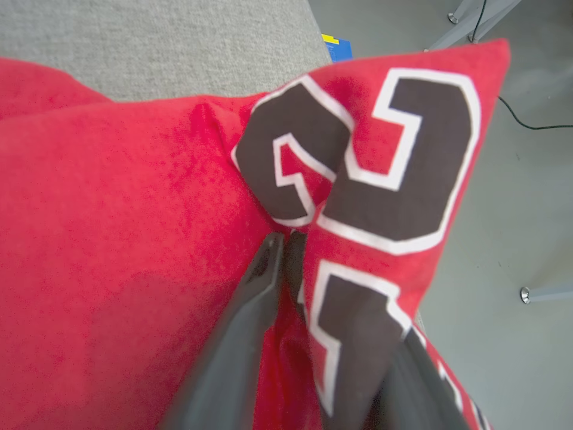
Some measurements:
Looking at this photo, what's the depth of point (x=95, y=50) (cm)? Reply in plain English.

Its depth is about 13 cm.

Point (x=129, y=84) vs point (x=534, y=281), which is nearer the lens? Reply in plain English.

Point (x=129, y=84) is the nearer one.

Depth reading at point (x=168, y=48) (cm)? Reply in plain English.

Its depth is about 15 cm.

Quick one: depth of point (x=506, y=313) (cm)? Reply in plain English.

It's about 78 cm away.

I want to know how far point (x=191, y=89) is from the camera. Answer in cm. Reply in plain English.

It's roughly 14 cm from the lens.

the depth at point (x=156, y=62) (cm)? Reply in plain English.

It's about 14 cm away.

